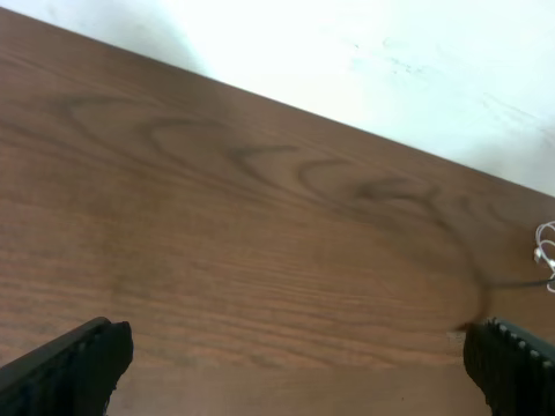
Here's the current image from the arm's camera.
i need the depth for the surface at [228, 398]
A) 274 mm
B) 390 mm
B) 390 mm

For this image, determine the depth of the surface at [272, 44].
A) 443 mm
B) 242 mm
A) 443 mm

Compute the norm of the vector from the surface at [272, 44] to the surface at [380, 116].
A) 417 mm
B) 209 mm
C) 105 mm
B) 209 mm

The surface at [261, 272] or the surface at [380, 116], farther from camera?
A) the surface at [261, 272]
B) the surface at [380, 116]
B) the surface at [380, 116]

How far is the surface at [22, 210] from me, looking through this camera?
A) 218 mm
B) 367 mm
B) 367 mm

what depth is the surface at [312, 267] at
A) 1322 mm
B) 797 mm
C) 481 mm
C) 481 mm

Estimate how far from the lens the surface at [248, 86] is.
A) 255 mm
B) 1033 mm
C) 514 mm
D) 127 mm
C) 514 mm

